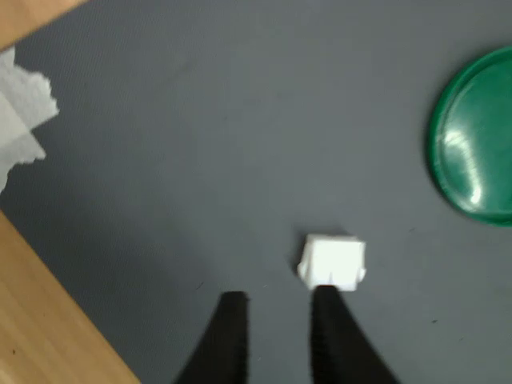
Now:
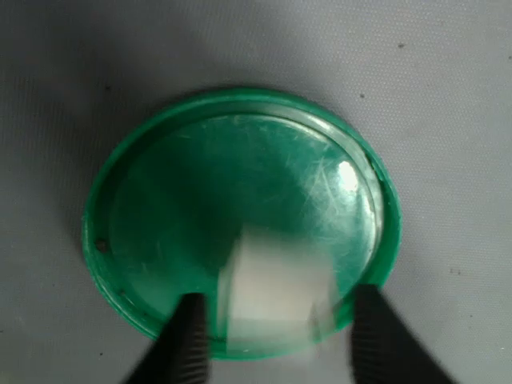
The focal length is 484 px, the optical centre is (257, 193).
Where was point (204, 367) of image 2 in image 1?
on the gripper
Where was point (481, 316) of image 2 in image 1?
out of view
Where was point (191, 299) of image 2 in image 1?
on the gripper
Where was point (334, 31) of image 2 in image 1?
out of view
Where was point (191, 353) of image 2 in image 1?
on the gripper
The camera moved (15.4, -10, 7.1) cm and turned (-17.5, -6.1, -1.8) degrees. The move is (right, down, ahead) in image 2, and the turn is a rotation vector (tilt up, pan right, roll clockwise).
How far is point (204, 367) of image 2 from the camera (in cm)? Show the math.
Match in image 1: it moves with the camera, so can't triangulate
Estimated depth ≈ 10.2 cm
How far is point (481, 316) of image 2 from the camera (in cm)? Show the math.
Match in image 1: out of view, so can't triangulate
Estimated depth ≈ 16.4 cm
